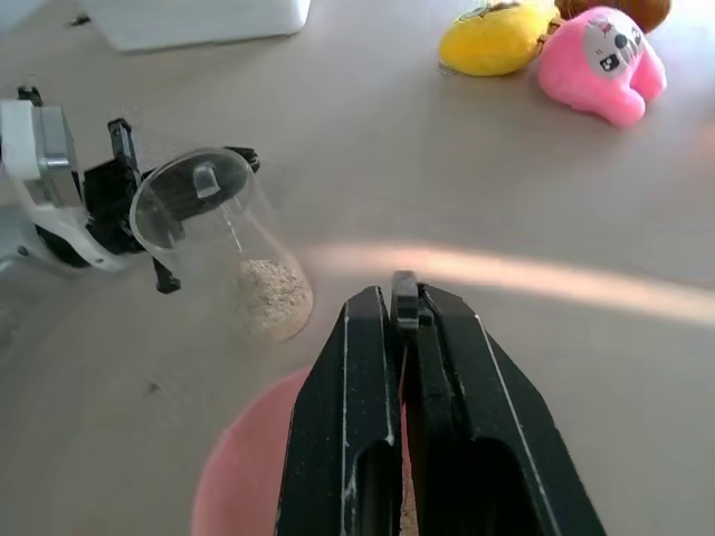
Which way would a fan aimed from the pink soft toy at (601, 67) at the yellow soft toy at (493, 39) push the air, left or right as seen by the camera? Left
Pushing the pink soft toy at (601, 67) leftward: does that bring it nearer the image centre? Yes
